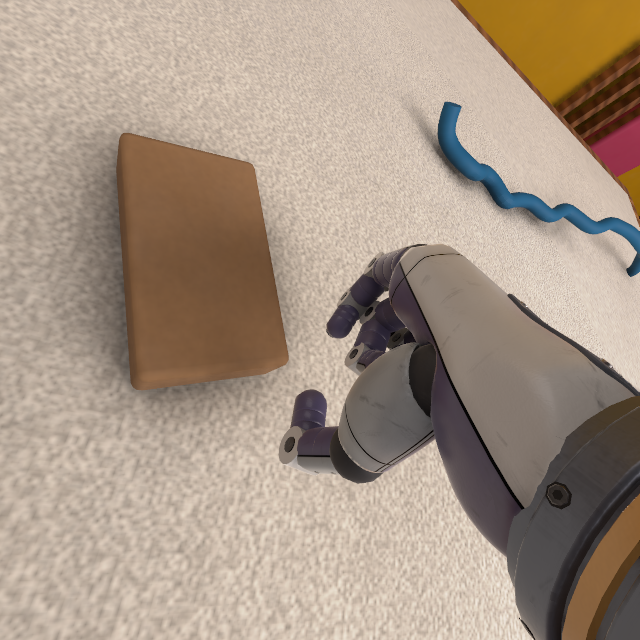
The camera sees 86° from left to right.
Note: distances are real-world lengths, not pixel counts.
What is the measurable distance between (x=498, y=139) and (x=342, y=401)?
589mm

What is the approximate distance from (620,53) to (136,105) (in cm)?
194.6

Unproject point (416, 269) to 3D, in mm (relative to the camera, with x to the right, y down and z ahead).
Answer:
(34, -18, 121)

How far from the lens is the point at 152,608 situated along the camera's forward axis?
0.158m

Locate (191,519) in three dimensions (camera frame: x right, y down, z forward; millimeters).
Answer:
(-67, 103, 177)

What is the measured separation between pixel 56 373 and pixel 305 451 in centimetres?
12.8

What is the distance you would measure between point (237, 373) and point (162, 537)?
0.086 meters

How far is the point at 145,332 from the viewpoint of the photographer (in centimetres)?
16.0

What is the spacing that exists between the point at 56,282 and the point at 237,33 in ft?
0.939

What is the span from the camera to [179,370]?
0.537 feet

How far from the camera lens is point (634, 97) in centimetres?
143.3

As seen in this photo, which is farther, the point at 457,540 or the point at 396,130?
the point at 396,130

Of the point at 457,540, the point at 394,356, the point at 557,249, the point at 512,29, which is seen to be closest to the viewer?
the point at 394,356

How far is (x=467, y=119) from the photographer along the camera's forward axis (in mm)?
548

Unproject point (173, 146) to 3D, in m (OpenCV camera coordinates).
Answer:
(-0.086, -0.101, 0.200)

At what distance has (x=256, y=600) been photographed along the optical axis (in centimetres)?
18.1

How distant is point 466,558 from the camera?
26.7cm

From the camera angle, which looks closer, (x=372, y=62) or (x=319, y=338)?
(x=319, y=338)

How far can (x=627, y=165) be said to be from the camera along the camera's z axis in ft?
5.482

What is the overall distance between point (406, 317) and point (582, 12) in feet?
6.077

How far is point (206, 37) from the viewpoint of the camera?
291mm

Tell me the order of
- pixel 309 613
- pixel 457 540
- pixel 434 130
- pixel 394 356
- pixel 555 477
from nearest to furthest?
pixel 555 477 → pixel 394 356 → pixel 309 613 → pixel 457 540 → pixel 434 130

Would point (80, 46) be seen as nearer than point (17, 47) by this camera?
No
